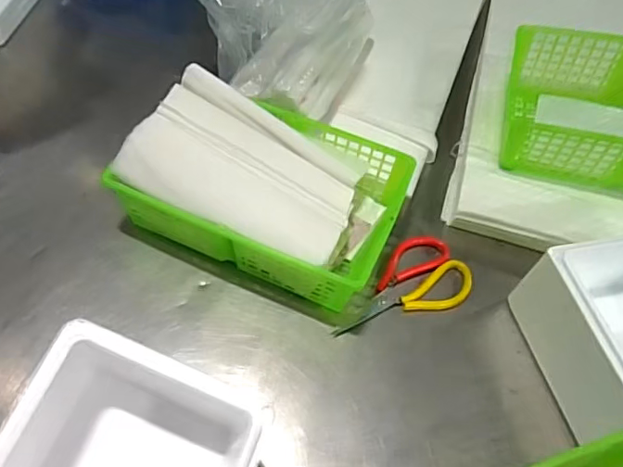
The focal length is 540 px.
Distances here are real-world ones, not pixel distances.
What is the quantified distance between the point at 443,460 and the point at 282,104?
1.594 feet

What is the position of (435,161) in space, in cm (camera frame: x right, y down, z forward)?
(18.3, -10.7, 81.2)

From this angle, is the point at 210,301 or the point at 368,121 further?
the point at 368,121

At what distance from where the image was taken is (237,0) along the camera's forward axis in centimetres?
70.5

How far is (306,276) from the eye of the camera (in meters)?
0.631

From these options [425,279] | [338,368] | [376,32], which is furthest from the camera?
[376,32]

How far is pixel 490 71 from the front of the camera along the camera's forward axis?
886mm

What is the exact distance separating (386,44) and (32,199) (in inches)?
24.66

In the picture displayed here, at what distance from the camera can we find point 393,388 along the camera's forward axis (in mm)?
634

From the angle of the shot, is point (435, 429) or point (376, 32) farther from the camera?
point (376, 32)

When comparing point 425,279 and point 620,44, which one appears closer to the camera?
point 425,279

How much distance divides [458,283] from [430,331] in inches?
3.19

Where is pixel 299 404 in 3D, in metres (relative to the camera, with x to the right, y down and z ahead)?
(-0.014, 0.194, 0.608)

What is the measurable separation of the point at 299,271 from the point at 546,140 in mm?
368

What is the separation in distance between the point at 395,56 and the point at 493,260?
38.9cm

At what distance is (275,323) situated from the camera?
2.167ft

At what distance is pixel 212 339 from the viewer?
64.1cm

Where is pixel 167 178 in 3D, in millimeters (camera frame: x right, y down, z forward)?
(-172, -66, 627)

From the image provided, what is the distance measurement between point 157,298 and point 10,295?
18.0 centimetres

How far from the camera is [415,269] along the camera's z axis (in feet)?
2.339

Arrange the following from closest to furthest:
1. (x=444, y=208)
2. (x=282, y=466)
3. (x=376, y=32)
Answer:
1. (x=282, y=466)
2. (x=444, y=208)
3. (x=376, y=32)

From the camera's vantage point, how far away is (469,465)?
0.588 metres

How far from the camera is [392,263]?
0.714m
